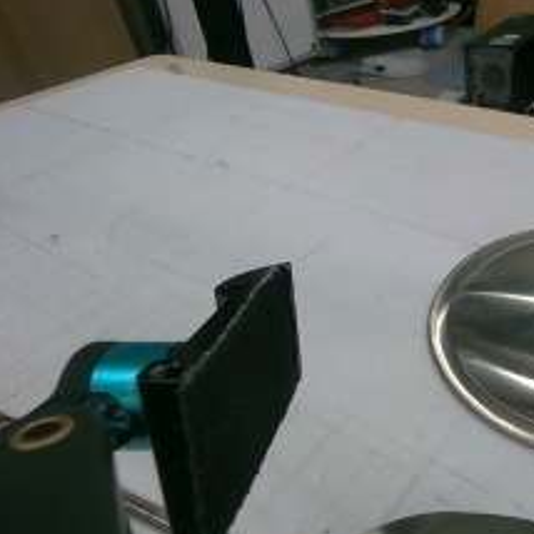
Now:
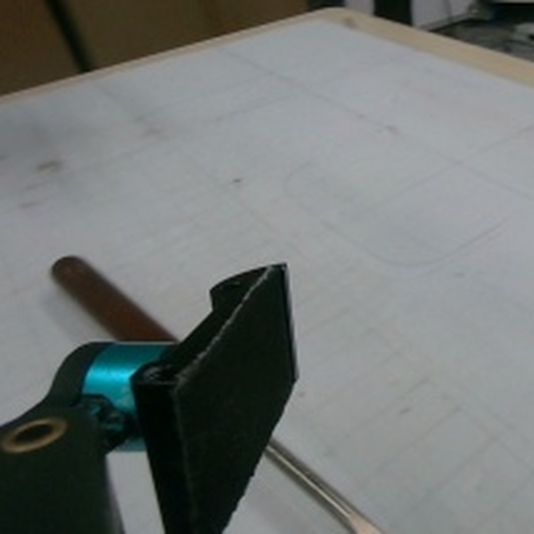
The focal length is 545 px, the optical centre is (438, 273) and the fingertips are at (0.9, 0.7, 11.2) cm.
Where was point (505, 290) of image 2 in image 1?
[339, 295]
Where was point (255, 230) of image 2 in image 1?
[77, 283]
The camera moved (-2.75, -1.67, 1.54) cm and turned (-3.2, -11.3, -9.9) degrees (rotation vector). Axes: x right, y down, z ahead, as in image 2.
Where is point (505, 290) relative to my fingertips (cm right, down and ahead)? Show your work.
Match in image 1: (339, 295)
Lens distortion: small
Corrected for the turn = (339, 295) rotated by (3.2, 11.3, 9.9) degrees = (447, 257)
Shift in x = 447 - 505 = -58 px
Pixels from centre = 447 - 438 = 9 px
Depth = (focal length × move right - pixels from centre × move ahead) / shift = (545 × (-2.75) - 9 × 1.54) / (-58) = (-1498.75 - 13.86) / (-58) = -1512.61 / (-58) = 26.1 cm
Right of the camera = (x - centre x) × depth / focal length = (505 - 438) × 26.1 / 545 = 3.2 cm
Down from the camera = (y - centre y) × depth / focal length = (290 - 273) × 26.1 / 545 = 0.8 cm
From the fingertips = (right, down, depth) - fingertips = (3.2, 0.8, 26.1) - (0.9, 0.7, 11.2) = (2.3, 0.1, 14.9) cm
Would the fingertips close on that exact spot? no
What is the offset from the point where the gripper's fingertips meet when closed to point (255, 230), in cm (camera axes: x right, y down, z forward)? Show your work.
Match in image 1: (77, 283)
Lens distortion: small, but there's too little parallax to triangulate reliably
Depth ≈ 31.4 cm
Right of the camera = (x - centre x) × depth / focal length = (255 - 438) × 31.4 / 545 = -10.5 cm
Down from the camera = (y - centre y) × depth / focal length = (230 - 273) × 31.4 / 545 = -2.5 cm
From the fingertips = (right, down, depth) - fingertips = (-10.5, -2.5, 31.4) - (0.9, 0.7, 11.2) = (-11.4, -3.2, 20.2) cm
Would the fingertips close on that exact spot? no
